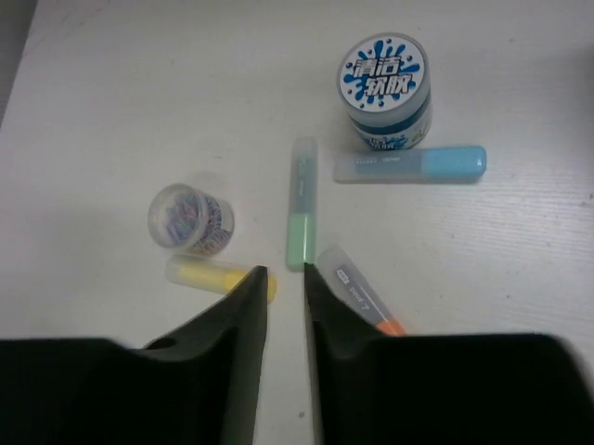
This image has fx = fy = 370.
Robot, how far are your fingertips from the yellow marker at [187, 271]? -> 0.233 m.
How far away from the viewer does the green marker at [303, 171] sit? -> 0.323 m.
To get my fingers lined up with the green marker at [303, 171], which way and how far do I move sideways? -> Right 0.011 m.
